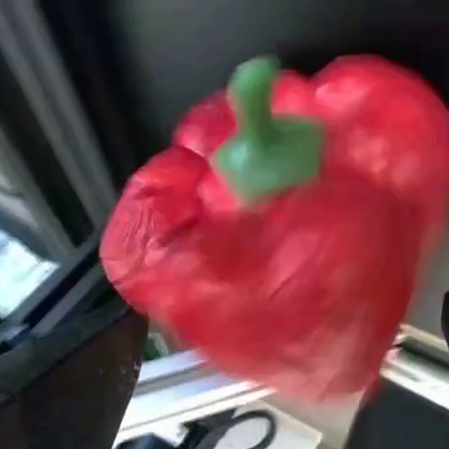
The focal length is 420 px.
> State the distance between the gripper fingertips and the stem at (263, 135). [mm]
Roughly 53mm.
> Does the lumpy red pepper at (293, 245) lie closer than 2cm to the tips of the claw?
No.
